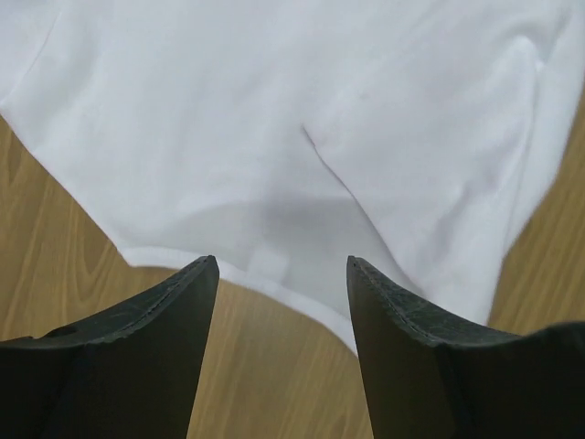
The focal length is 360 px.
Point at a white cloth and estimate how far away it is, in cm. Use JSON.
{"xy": [283, 137], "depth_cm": 24.1}
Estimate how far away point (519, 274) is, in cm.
23.8
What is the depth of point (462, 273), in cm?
24.1
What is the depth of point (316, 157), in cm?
24.1
